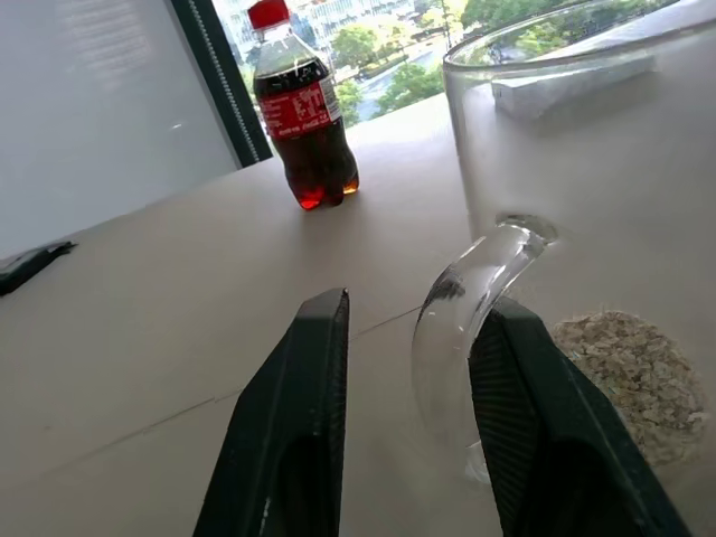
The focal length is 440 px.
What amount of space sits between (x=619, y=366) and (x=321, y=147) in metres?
0.260

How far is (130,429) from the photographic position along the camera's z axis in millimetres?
198

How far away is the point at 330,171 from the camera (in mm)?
346

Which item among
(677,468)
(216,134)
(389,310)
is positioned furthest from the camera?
(216,134)

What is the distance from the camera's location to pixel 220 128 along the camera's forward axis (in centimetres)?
74.1

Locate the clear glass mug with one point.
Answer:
(581,158)

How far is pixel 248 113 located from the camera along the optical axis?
732 mm

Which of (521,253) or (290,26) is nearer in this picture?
(521,253)

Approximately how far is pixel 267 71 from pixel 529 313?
0.298 meters

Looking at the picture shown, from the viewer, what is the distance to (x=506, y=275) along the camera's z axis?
8.6 cm

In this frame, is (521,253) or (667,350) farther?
(667,350)

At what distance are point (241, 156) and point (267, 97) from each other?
0.459 m

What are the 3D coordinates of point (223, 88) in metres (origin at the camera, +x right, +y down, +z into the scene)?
(-0.226, -0.304, 0.716)

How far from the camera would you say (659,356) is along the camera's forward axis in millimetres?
137

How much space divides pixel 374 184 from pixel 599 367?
0.262 meters

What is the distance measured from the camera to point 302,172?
34.7 centimetres

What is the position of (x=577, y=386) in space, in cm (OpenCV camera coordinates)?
(3.2, 1.7, 6.4)

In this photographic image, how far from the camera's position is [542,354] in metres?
0.069
